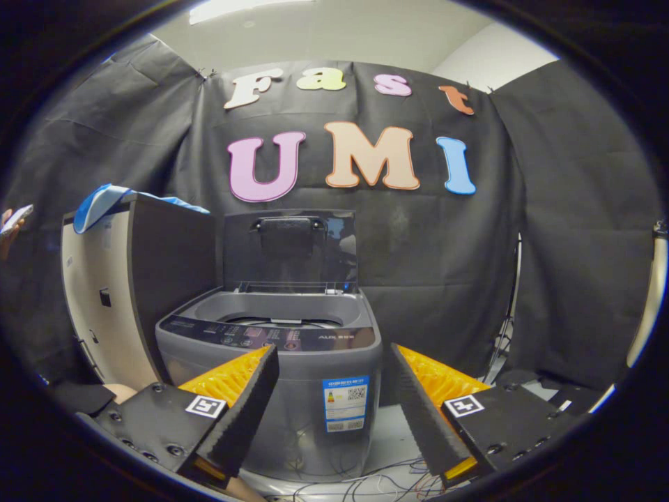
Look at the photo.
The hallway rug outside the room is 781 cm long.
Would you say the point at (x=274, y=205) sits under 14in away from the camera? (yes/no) No.
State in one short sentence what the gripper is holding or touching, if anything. The gripper isn't holding or touching anything.
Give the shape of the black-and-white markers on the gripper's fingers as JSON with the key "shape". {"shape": "square"}
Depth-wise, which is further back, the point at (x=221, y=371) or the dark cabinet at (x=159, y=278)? dark cabinet at (x=159, y=278)
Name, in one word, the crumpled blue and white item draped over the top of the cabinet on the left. cloth
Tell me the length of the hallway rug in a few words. 781 cm
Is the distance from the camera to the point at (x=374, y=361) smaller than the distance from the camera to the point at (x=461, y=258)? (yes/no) Yes.
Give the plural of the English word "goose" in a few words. The plural is "geese"
